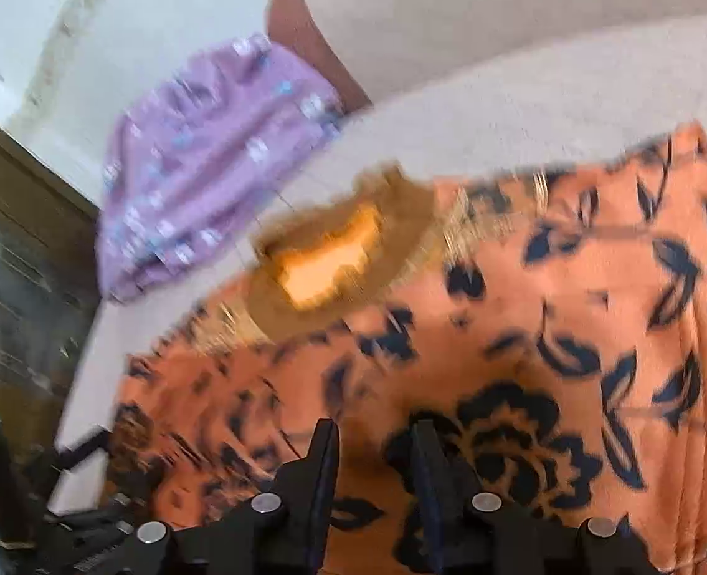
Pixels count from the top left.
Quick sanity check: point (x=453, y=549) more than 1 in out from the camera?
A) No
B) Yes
B
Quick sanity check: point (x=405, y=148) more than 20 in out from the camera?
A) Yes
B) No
B
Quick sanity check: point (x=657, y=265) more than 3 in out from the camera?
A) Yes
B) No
A
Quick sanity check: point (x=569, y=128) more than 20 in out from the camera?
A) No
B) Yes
A
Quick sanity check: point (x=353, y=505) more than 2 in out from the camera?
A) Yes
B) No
A
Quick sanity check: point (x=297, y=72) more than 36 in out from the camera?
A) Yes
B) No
B
